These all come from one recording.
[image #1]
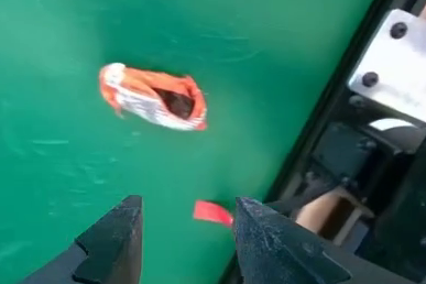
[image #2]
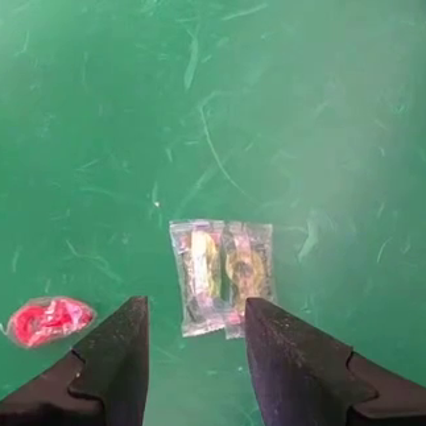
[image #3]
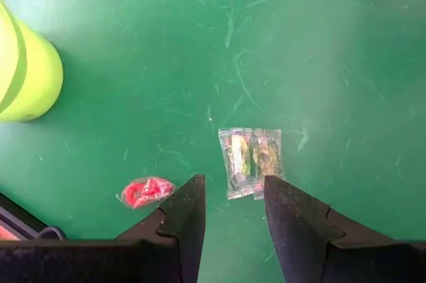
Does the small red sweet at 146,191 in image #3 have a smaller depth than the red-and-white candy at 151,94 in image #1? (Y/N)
N.
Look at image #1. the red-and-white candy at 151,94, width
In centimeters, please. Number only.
3.0
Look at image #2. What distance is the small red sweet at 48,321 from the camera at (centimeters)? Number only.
28.5
